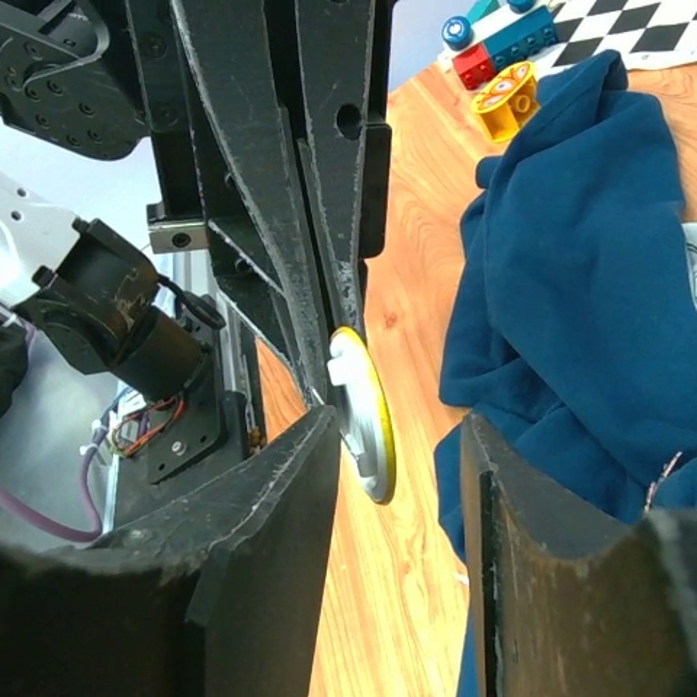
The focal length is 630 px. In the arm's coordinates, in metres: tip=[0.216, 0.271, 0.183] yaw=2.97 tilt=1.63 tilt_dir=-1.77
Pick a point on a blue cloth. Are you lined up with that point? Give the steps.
Blue cloth: at (649, 337)
Spot straight below the gripper: (398, 420)
Gap right in the image ~ 0.058 m
Gap up in the image ~ 0.118 m
Image right, in the arm's axes = (cos(yaw), sin(yaw)) = (cos(2.97), sin(2.97)) = (-0.985, 0.171)
Image up, in the arm's axes = (-sin(yaw), cos(yaw)) = (-0.171, -0.985)
Move = gap right * image right + gap up * image up = 0.058 * (-0.985, 0.171) + 0.118 * (-0.171, -0.985) = (-0.077, -0.106) m
Goal = tip + move = (0.216, 0.271) + (-0.077, -0.106) = (0.139, 0.165) m
Length of the move = sqrt((-0.077)**2 + (-0.106)**2) = 0.131 m
Lined up (within 0.02 m)? 0.131 >= 0.02, so no
